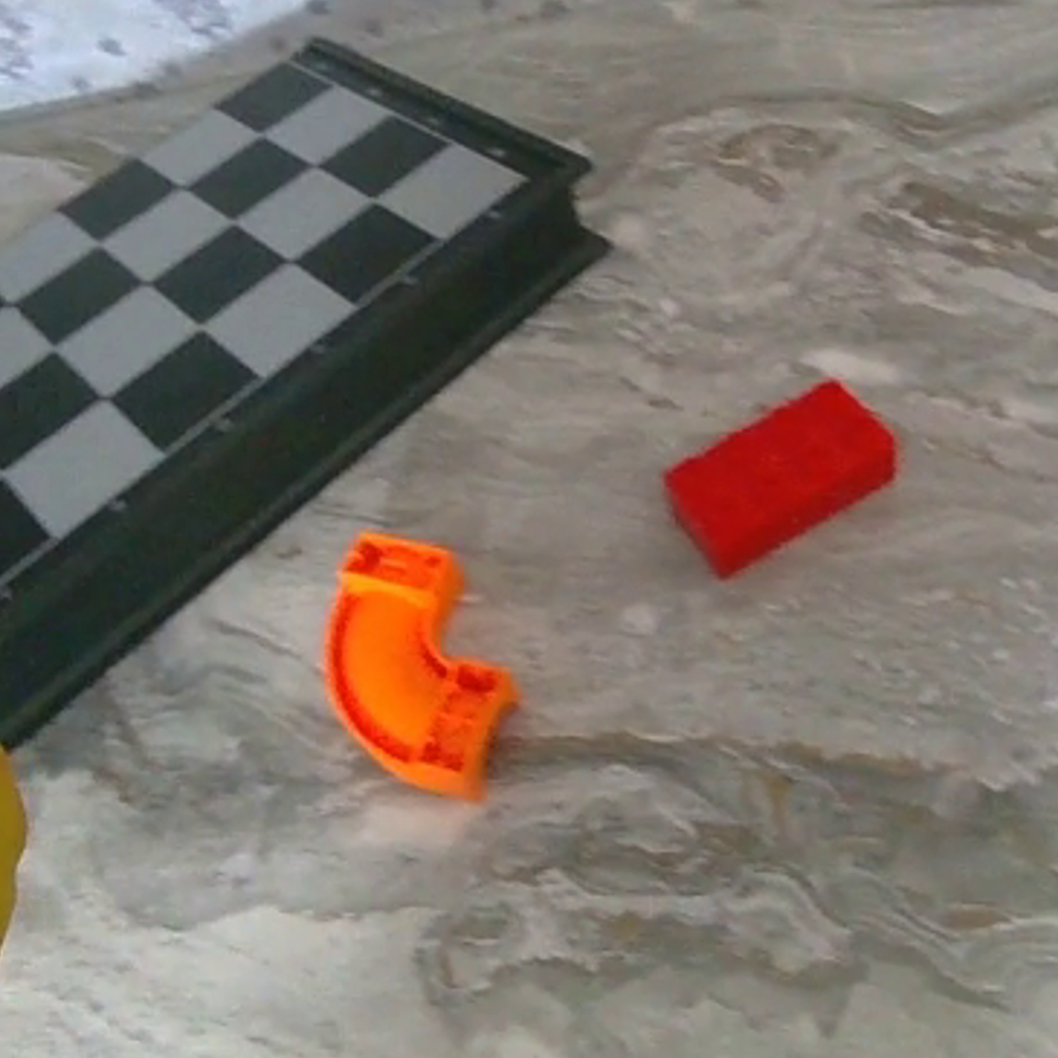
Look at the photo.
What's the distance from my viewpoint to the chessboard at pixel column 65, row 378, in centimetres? About 39.1 cm from the camera.
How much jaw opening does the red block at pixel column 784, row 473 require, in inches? Somewhere near 1.4 in.
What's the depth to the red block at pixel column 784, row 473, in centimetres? Somewhere near 33.0 cm.
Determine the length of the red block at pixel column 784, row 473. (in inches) around 2.6 in
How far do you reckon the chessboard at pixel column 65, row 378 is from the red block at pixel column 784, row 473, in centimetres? Somewhere around 24.6 cm.
